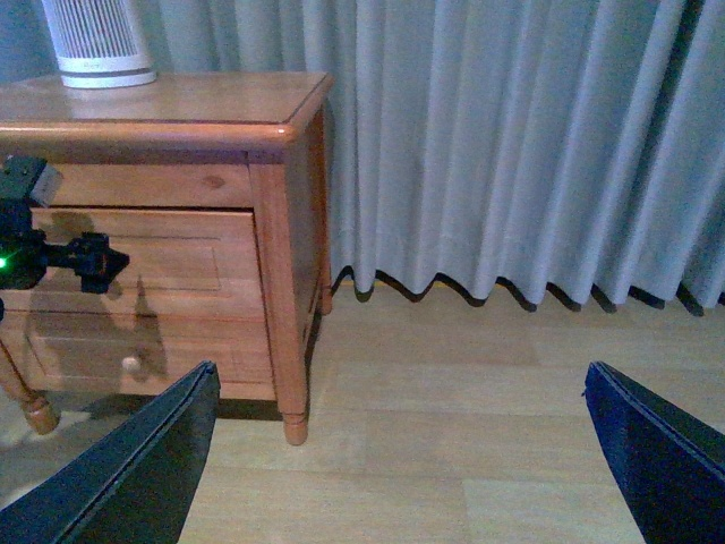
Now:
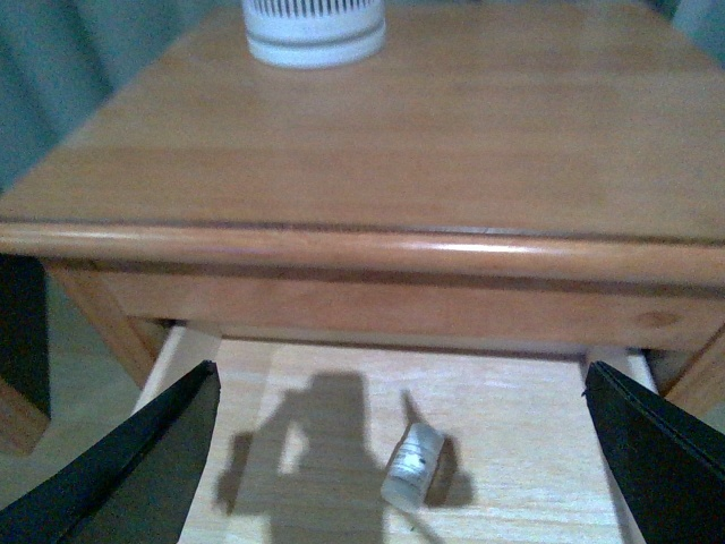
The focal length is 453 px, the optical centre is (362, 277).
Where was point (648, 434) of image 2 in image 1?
on the gripper
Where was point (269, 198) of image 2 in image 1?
[228, 119]
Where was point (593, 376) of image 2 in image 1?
on the gripper
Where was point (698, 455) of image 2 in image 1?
on the gripper
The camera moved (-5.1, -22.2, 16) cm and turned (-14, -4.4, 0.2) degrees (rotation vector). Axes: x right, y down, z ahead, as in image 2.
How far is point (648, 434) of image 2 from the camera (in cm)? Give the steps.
In image 1: it moves with the camera, so can't triangulate
Depth ≈ 8.1 cm
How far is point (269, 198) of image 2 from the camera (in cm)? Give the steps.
In image 1: (228, 119)
Lens distortion: small
With the camera's turn undone = (228, 119) rotated by (14, 4.4, -0.2) degrees = (250, -14)
Parallax in y = -14 - 198 = -212 px
Pixels from centre = -14 - 277 = -291 px
Depth = (focal length · move down - pixels from centre · move ahead) / parallax = (453 · (-22.2) - (-291) · 16) / (-212) = (-10056.6 - (-4656)) / (-212) = -5400.6 / (-212) = 25.5 cm
